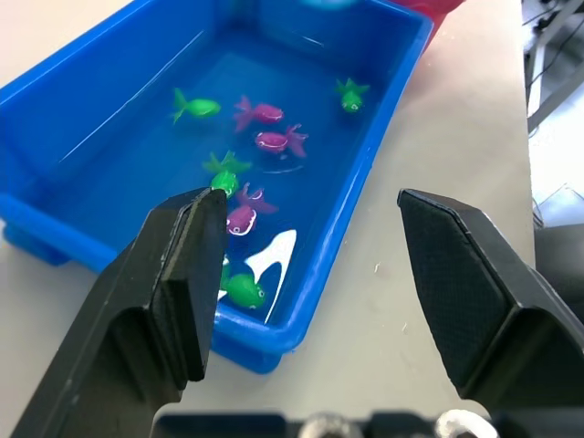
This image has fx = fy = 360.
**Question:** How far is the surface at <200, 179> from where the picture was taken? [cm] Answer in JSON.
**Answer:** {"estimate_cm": 24.2}

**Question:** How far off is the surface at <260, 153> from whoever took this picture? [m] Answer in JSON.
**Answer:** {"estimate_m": 0.258}

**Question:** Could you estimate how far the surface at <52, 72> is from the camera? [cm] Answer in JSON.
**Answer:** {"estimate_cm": 18.7}

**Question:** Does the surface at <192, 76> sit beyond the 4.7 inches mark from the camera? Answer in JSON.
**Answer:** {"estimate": true}

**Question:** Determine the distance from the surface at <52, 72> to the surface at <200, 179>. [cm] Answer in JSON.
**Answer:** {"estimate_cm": 9.8}

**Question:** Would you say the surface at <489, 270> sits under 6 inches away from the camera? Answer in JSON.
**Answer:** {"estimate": true}

